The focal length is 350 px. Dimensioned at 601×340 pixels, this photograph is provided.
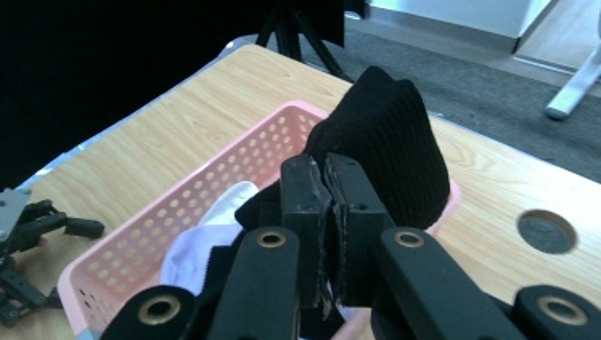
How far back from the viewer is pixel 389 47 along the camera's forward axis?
1.694 meters

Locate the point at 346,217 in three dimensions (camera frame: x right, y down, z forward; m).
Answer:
(0.010, 0.010, 0.077)

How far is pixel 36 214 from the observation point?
366 millimetres

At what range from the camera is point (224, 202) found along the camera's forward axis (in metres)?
0.389

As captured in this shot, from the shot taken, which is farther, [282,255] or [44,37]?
[44,37]

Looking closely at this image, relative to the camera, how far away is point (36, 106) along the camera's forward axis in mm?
1063

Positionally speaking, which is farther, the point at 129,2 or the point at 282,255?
the point at 129,2

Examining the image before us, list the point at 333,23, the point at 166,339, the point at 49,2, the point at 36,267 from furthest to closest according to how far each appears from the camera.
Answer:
the point at 333,23 → the point at 49,2 → the point at 36,267 → the point at 166,339

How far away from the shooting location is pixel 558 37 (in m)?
1.556

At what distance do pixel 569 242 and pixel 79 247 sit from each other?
1.719ft

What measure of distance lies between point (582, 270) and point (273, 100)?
0.411 meters

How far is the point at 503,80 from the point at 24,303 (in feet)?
5.341

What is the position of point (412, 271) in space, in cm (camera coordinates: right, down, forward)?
(1.9, 1.8, 6.2)

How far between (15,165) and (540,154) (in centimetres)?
172.8

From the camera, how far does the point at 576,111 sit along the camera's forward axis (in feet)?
4.207

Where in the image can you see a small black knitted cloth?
(384,143)

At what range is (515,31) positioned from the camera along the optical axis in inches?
57.97

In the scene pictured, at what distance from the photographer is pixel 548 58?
58.33 inches
